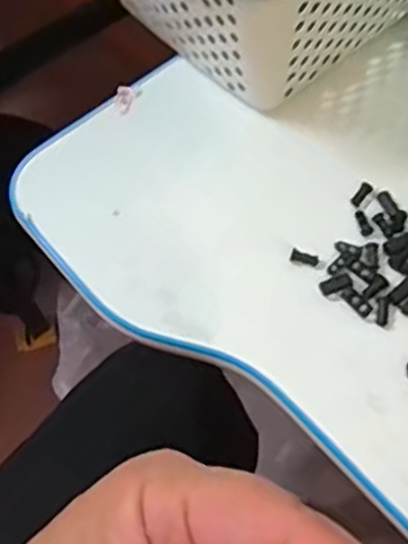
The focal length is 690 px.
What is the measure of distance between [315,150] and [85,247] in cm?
16.1

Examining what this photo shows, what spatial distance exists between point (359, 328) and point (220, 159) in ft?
0.469

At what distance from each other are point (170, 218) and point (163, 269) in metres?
0.037

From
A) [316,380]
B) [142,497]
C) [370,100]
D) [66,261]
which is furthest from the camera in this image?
[370,100]

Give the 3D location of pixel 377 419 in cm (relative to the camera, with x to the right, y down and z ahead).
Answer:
(9.0, 7.6, 36.5)

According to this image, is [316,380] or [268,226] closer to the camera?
[316,380]

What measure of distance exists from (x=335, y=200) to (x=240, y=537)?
0.307 metres

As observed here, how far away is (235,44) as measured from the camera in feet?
1.385

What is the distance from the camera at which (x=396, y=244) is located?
0.406 metres

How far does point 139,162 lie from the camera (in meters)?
0.454

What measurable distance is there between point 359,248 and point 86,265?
16.3 centimetres

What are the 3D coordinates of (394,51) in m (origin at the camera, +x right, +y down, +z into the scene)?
(0.138, -0.160, 0.494)

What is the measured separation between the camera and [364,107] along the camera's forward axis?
1.542ft

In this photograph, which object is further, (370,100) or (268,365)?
(370,100)

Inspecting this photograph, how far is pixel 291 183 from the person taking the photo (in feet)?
1.423

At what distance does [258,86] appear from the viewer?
44.6cm

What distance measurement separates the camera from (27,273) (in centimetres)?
101.0

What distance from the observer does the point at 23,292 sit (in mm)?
1012

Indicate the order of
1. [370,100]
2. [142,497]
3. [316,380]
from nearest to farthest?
[142,497] < [316,380] < [370,100]

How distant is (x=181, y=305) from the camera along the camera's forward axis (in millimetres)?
400

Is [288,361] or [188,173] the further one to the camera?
[188,173]

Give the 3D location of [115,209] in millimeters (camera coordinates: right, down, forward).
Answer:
(-56, -41, 436)

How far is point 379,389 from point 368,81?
0.226 meters
